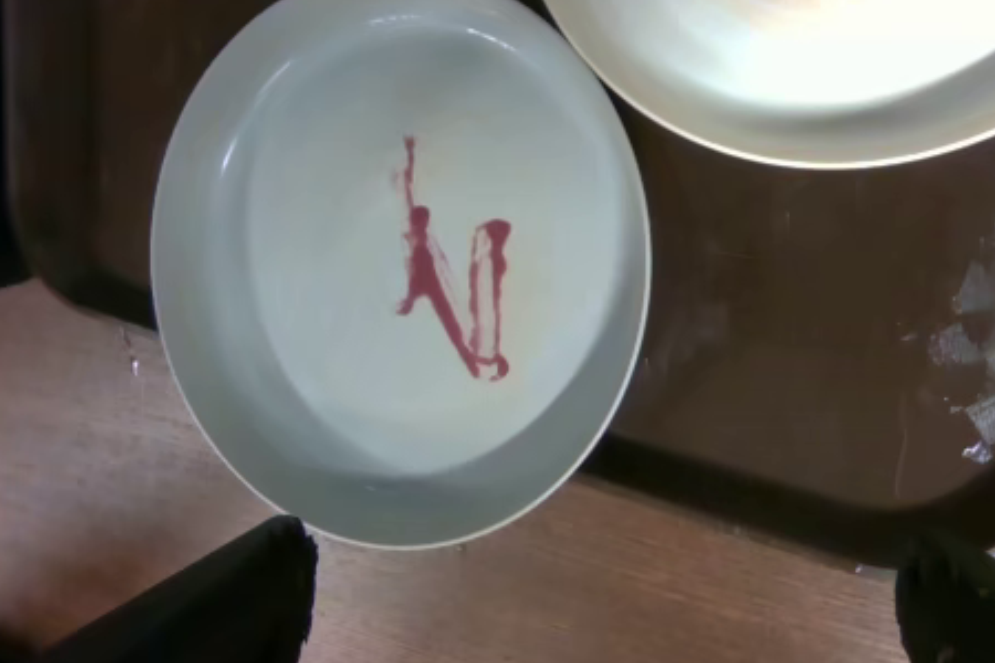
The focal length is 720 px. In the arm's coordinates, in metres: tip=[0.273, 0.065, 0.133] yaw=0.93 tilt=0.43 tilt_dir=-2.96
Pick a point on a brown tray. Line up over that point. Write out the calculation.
Brown tray: pixel (896, 303)
Where the gripper would land: (745, 345)
Offset right in the picture ≈ 0.044 m
Offset up in the picture ≈ 0.016 m
Picture right, in the arm's axes = (cos(yaw), sin(yaw)) = (cos(0.93), sin(0.93)) = (0.598, 0.802)
Picture up, in the arm's axes = (-sin(yaw), cos(yaw)) = (-0.802, 0.598)
Move = offset right × picture right + offset up × picture up = 0.044 × (0.598, 0.802) + 0.016 × (-0.802, 0.598) = (0.013, 0.045) m
Goal = tip + move = (0.273, 0.065) + (0.013, 0.045) = (0.286, 0.110) m
Length of the move = √(0.013² + 0.045²) = 0.047 m
Lined up before moving (within 0.02 m)? 0.047 ≥ 0.02, so no
